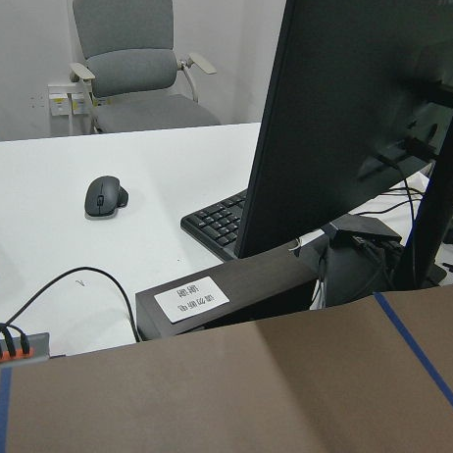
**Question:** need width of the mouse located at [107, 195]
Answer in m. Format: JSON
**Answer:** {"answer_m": 0.075}

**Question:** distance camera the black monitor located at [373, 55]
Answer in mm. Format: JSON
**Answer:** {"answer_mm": 438}

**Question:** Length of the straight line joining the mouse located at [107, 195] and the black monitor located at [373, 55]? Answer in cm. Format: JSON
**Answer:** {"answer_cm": 50.2}

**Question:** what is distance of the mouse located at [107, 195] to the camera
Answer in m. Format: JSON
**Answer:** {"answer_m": 0.801}

